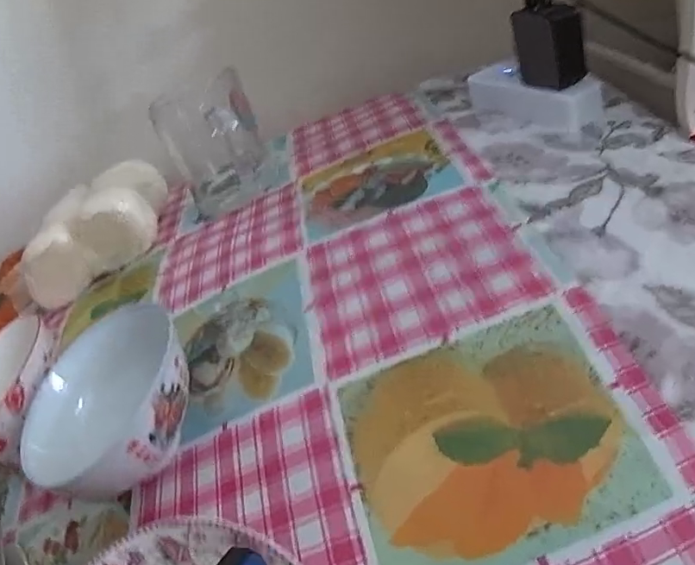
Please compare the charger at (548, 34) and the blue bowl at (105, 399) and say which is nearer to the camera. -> the blue bowl
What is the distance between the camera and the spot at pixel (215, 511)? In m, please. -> Looks like 0.233m.
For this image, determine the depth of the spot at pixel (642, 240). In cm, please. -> The depth is 26.2cm.
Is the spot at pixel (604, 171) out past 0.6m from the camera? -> no
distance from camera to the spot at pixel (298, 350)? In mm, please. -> It's about 292mm away.
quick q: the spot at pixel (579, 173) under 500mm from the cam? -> yes
